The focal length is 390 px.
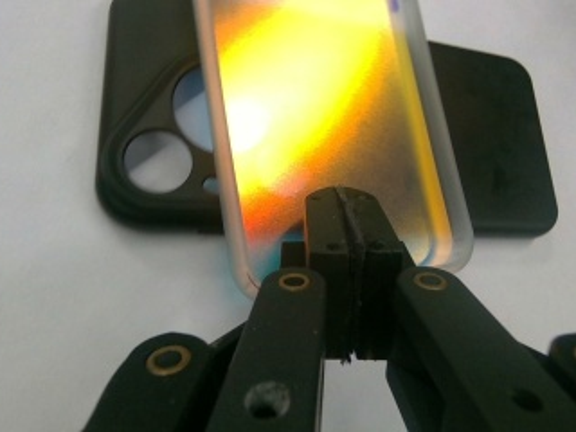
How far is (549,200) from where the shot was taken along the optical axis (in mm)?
149

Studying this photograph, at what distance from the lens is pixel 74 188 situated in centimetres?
11.0

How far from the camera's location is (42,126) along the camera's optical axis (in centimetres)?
11.1

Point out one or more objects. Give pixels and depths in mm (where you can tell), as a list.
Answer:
- black case [494,146]: 147 mm
- iridescent phone case [321,117]

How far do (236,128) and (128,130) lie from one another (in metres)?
0.03

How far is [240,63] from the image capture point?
4.24 inches

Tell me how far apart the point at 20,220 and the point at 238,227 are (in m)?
0.06

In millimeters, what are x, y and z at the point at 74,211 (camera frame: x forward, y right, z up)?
(109, -59, 1)

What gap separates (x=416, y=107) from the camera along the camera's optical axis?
12.7 cm

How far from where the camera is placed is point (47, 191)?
10.8 centimetres

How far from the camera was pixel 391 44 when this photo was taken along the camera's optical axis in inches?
5.17

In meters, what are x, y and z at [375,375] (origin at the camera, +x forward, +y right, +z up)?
(0.123, 0.028, -0.051)

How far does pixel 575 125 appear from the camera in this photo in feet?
0.59

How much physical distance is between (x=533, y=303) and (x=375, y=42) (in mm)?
115

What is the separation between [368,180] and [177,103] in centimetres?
6.1
